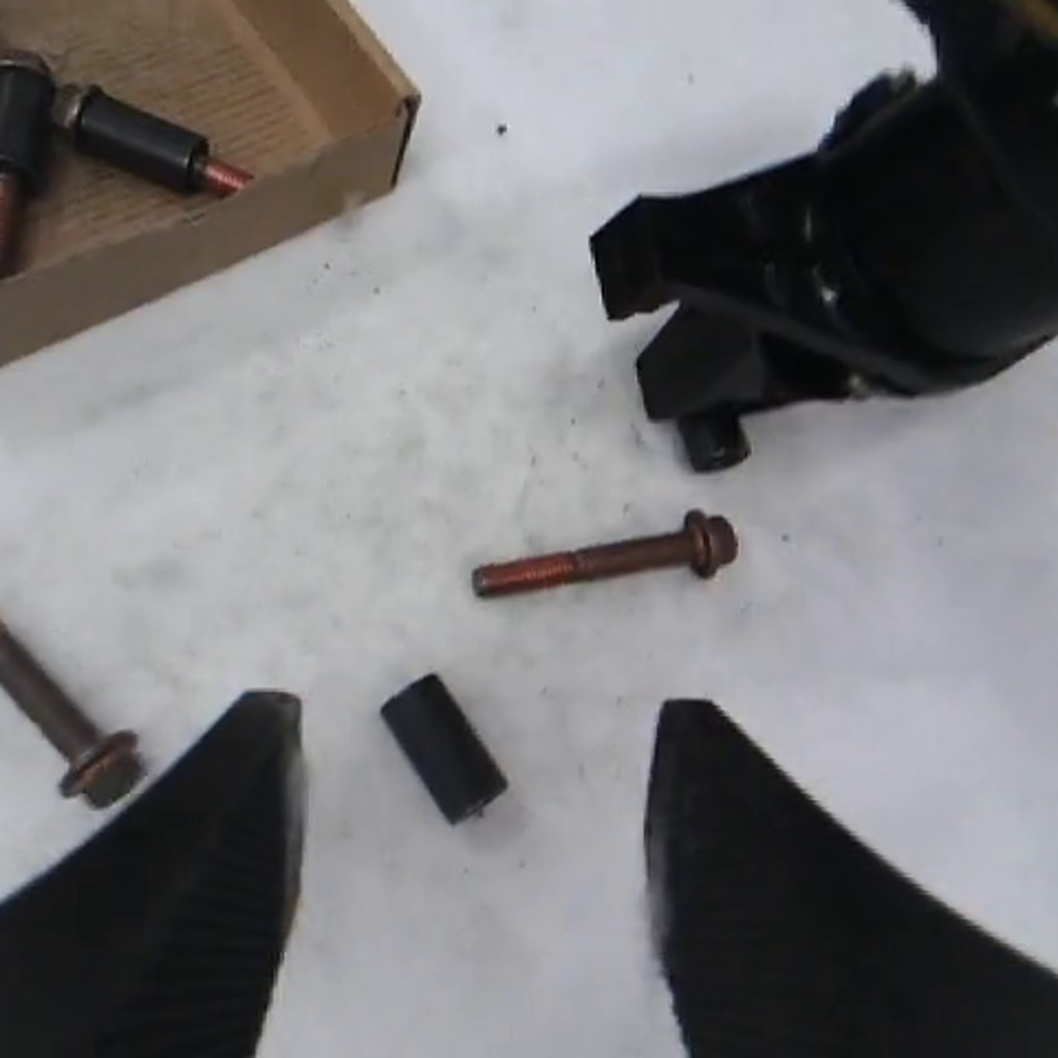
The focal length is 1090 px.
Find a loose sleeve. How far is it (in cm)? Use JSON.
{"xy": [446, 752], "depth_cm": 26.5}
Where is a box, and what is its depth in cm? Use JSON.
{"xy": [157, 245], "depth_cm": 29.7}
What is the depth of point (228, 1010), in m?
0.090
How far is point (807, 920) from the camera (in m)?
0.075
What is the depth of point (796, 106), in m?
0.406
